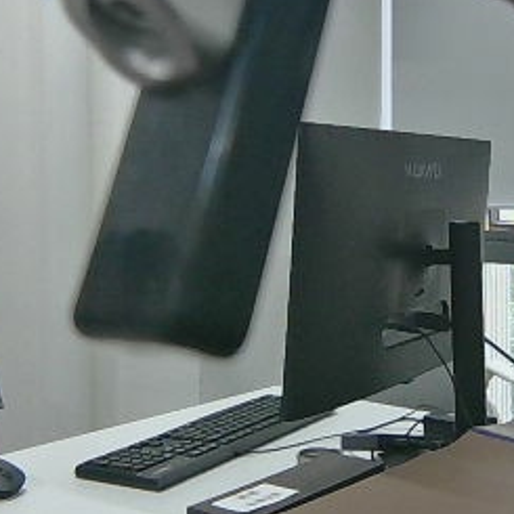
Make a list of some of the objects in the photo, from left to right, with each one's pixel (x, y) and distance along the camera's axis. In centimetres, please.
- black keyboard: [160, 462]; 129.1 cm
- black computer monitor: [387, 269]; 119.2 cm

